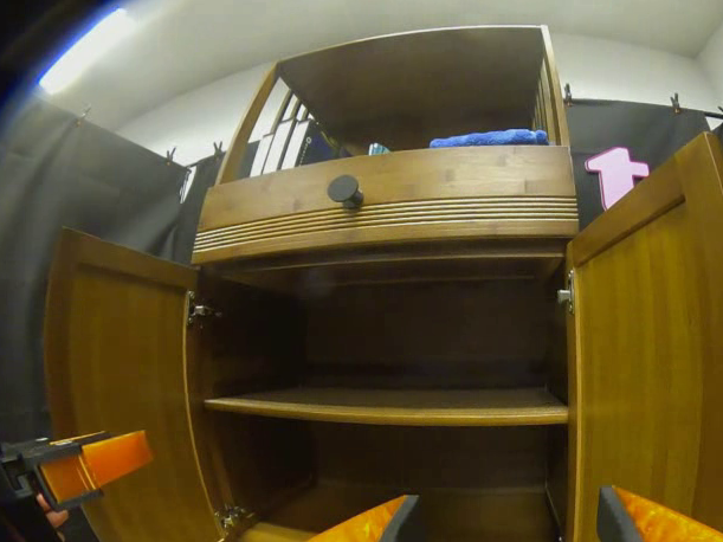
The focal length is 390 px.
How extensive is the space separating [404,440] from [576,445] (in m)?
0.487

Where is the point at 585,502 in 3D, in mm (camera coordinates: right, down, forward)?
(216, 275, 273)

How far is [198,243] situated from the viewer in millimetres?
565

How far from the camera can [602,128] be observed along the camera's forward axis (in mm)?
934

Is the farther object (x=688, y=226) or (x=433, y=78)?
(x=433, y=78)

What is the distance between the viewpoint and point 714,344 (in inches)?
4.36

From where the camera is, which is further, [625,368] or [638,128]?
[638,128]

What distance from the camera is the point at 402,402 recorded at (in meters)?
0.489

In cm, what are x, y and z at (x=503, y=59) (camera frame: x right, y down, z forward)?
(23.2, -51.4, 64.2)

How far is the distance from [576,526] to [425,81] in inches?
37.29

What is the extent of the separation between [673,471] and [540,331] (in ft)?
1.916

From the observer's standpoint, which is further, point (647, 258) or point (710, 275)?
point (647, 258)

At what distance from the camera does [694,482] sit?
104 mm

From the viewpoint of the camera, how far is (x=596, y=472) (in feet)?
0.821

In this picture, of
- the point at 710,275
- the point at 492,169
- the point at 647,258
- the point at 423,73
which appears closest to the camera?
the point at 710,275

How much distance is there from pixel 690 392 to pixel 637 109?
1.272 metres

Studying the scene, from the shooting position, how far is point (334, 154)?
719mm

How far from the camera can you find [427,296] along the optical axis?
30.79 inches

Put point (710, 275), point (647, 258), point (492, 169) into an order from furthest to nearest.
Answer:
1. point (492, 169)
2. point (647, 258)
3. point (710, 275)

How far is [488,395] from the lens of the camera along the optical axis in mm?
514

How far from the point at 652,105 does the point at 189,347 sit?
4.814 feet

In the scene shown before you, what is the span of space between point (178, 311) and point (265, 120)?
881mm

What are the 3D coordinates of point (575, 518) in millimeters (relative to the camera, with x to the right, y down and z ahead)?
(216, 314, 284)
